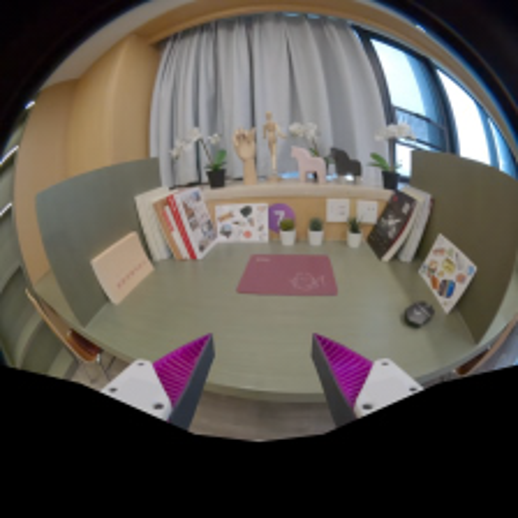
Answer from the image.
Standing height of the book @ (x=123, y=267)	5.3 inches.
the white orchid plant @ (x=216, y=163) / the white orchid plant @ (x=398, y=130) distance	29.6 inches.
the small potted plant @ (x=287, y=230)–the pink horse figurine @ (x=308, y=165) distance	10.9 inches.
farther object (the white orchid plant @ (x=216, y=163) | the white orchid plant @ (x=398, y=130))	The white orchid plant @ (x=216, y=163).
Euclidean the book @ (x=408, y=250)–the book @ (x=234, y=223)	26.0 inches.
